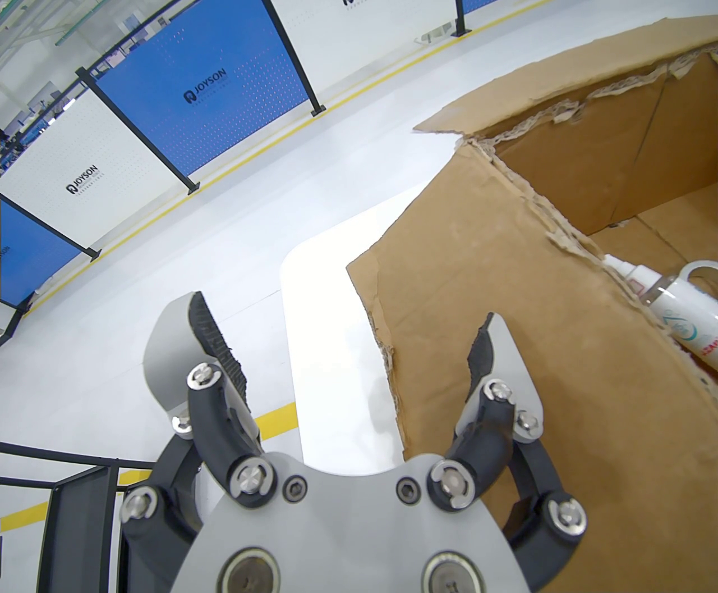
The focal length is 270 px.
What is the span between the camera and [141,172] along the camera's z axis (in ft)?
7.920

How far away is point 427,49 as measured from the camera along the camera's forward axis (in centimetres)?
230.6

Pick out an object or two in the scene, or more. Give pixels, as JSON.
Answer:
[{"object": "bottle", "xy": [673, 305]}]

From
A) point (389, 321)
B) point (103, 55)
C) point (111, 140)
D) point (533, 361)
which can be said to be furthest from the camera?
point (111, 140)

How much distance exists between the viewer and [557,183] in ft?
0.695

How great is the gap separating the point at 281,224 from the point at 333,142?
2.698 ft

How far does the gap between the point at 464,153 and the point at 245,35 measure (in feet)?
9.031

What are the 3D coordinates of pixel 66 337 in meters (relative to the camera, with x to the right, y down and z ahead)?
(-2.329, 0.281, 2.060)

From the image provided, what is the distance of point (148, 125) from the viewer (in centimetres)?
216.4

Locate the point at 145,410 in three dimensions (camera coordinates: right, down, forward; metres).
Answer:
(-1.044, 0.552, 1.325)

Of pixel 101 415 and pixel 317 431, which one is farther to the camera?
pixel 101 415

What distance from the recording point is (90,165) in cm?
223.5

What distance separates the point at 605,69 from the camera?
0.498ft

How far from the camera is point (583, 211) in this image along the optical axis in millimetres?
241

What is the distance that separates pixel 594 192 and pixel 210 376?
0.323 metres

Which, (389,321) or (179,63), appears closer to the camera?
(389,321)

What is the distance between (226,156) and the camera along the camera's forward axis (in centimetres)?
254.4

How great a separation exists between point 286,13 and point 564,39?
2030 mm
